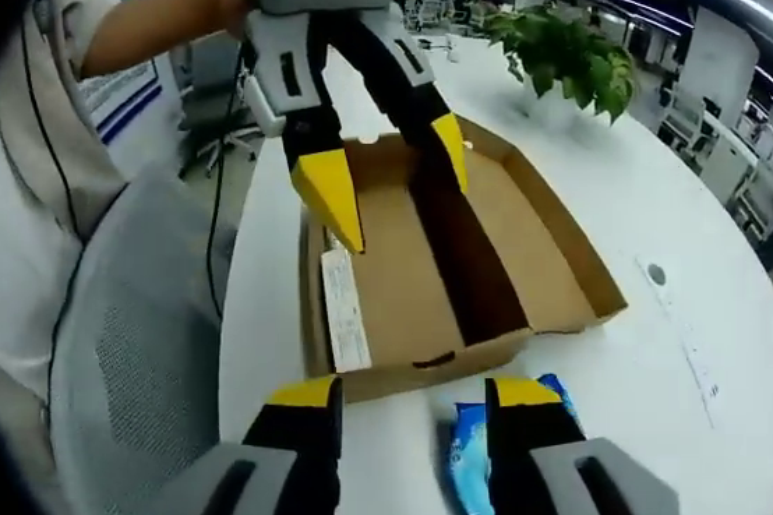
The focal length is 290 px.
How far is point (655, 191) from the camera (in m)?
0.48
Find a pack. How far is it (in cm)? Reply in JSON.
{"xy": [473, 469], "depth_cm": 17.5}
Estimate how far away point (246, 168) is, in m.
1.82
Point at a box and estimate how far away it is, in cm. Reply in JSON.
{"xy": [454, 263], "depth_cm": 31.9}
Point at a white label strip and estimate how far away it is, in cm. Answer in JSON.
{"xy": [342, 311], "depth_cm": 23.0}
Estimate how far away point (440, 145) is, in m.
0.15
